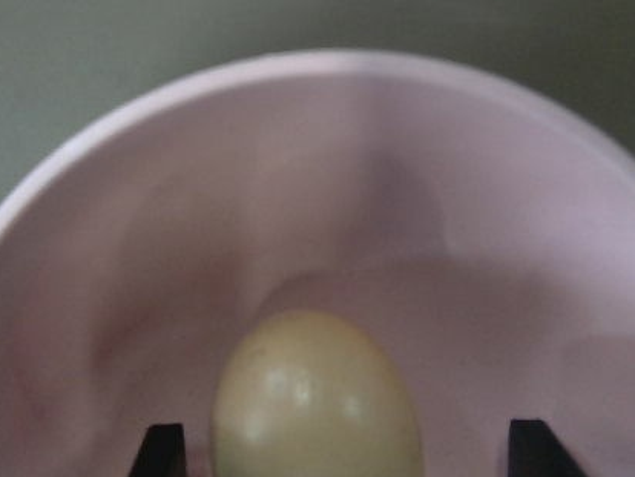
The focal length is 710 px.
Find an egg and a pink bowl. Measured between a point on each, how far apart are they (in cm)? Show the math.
Egg: pixel (316, 453), depth ≈ 13.0 cm
Pink bowl: pixel (414, 197), depth ≈ 14.8 cm
Difference across the image ≈ 5.1 cm
Depth difference = 14.8 - 13.0 = 1.8 cm
Distance = √(difference across the image² + depth difference²) = √(5.1² + 1.8²) = 5.4 cm
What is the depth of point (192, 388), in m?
0.162
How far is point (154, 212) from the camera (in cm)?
14.1
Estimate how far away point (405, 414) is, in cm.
13.6
